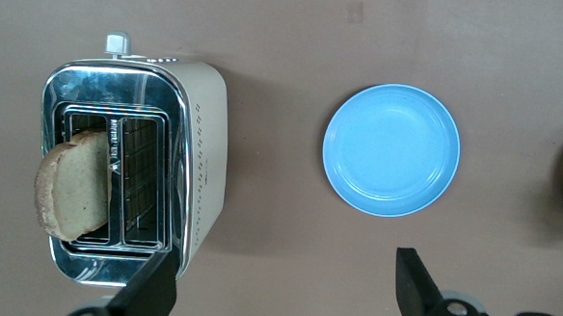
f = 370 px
Q: If I flick the toaster sideways toward whichever left-or-right border of the image is farthest, does it go left or right?
(A) left
(B) right
A: B
Q: Viewing the camera frame correctly, on which side of the gripper is the toaster, right or left?
(A) left
(B) right
A: A
Q: Taking max over x of the image's centre point and the blue plate at column 390, row 142, which would be picked, the centre or the object?
(A) the centre
(B) the object
A: B
